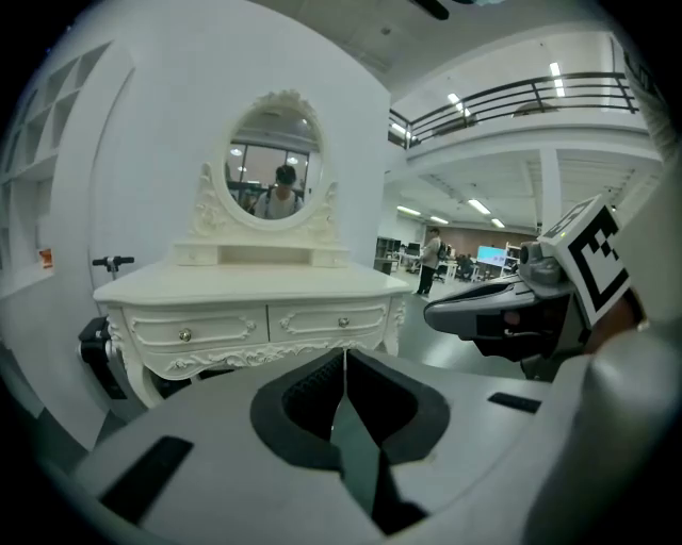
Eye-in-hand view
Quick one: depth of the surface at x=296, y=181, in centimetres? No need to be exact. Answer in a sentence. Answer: From where the picture was taken, the surface at x=296, y=181 is about 66 cm away.
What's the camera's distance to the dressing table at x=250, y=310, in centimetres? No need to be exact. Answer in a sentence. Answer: The dressing table at x=250, y=310 has a depth from the camera of 34 cm.
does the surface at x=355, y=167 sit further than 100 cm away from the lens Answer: no
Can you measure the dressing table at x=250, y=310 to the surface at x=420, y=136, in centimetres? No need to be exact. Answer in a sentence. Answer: Measured point to point, the dressing table at x=250, y=310 and the surface at x=420, y=136 are 360 cm apart.
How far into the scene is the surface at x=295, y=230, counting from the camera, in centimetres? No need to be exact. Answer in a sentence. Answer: The distance between the lens and the surface at x=295, y=230 is 68 cm.
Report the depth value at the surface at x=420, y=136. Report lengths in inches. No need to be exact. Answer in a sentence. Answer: The surface at x=420, y=136 appears at a camera distance of 90 in.
